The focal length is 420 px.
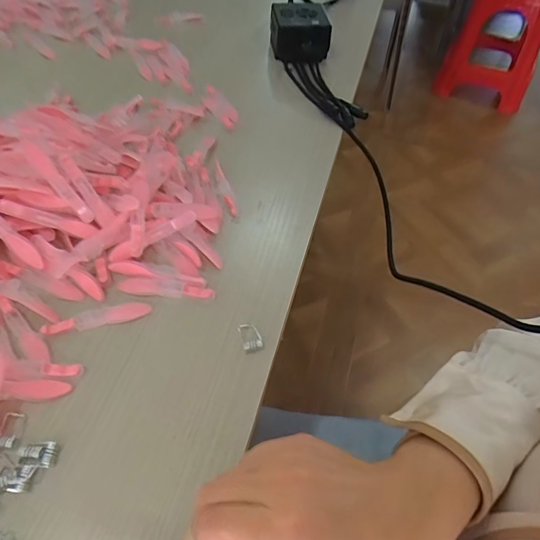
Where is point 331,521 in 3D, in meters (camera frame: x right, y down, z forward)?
(0.028, 0.115, 0.195)

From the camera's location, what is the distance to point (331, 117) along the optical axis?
51.1 cm

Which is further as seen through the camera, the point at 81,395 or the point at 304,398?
the point at 304,398

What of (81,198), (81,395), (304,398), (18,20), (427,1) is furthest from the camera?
(427,1)

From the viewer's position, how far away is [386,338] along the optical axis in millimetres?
1134

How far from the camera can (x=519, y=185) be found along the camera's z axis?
5.027 feet

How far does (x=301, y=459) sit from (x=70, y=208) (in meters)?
0.27

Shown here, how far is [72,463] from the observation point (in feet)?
0.87

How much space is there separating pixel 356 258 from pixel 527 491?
109.7 centimetres

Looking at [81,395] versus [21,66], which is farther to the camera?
[21,66]

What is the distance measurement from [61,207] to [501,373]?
361 millimetres

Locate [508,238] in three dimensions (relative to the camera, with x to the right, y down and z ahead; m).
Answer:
(0.787, -0.105, 1.393)

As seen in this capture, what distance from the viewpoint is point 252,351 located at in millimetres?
317

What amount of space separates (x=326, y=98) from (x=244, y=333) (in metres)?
0.34

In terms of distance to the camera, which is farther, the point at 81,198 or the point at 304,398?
the point at 304,398

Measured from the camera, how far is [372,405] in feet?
3.50

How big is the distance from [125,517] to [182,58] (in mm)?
558

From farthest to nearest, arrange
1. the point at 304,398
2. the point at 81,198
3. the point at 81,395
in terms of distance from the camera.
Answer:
the point at 304,398 > the point at 81,198 > the point at 81,395

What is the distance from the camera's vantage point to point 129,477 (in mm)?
264

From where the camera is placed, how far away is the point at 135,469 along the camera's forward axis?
0.27 meters

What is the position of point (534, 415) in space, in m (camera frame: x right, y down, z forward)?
(0.170, 0.094, 0.274)

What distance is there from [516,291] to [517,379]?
1151mm

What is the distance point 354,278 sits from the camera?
1.28 m
